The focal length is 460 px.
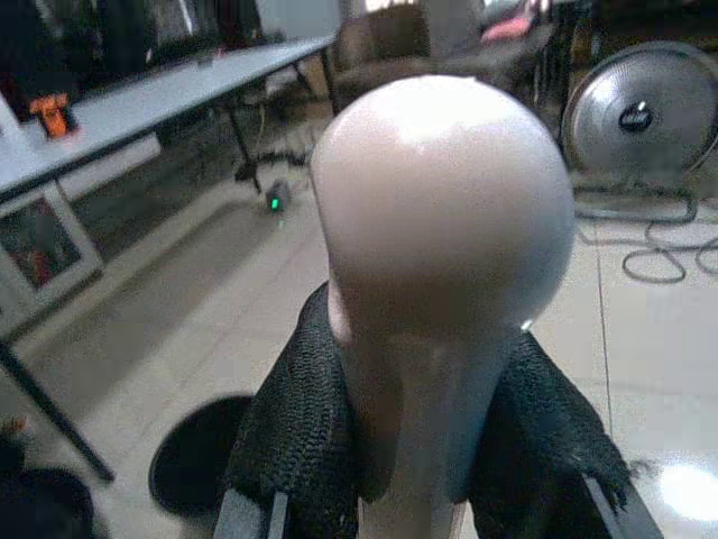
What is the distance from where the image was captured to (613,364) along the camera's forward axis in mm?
1044

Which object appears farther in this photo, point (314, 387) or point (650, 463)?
point (650, 463)

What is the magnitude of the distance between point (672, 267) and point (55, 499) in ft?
5.17

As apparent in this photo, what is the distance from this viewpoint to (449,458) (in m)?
0.06

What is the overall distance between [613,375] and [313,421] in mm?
1134

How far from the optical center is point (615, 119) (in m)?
1.44

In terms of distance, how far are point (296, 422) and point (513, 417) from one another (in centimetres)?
3.1

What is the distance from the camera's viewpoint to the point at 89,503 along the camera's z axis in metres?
0.88

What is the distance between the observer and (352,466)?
0.209 ft

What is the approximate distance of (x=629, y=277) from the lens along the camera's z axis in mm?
1271

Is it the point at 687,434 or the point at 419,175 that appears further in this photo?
the point at 687,434

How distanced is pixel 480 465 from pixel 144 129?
111.7cm

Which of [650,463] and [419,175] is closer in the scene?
[419,175]

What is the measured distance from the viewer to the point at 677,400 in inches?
37.41

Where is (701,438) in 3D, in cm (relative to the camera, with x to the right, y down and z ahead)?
(65.3, 32.6, 88.2)

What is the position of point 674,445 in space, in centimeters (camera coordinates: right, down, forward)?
(60.1, 33.9, 88.1)

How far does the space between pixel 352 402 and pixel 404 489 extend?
17 millimetres

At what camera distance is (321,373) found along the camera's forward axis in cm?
6.6

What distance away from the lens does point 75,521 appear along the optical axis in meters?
0.77

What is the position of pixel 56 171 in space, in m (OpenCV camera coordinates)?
(-0.578, -0.185, 0.859)
